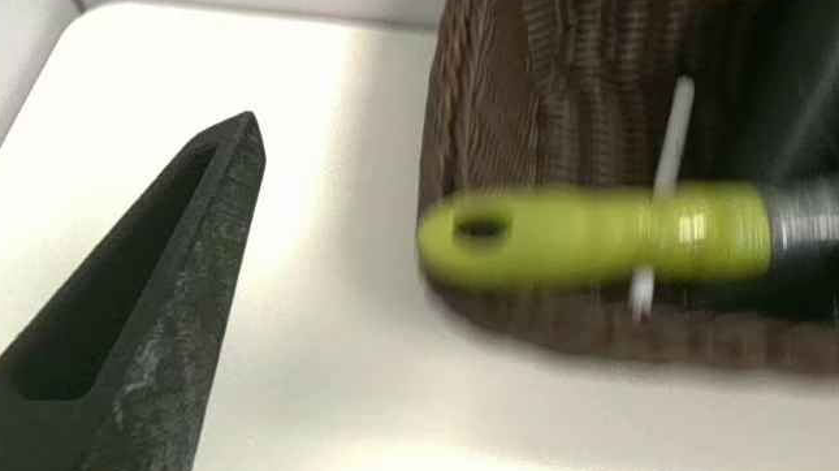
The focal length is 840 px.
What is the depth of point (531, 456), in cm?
32.1
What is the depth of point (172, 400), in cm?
8.6
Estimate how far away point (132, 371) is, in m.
0.08
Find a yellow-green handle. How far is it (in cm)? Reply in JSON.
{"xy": [515, 238], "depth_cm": 24.3}
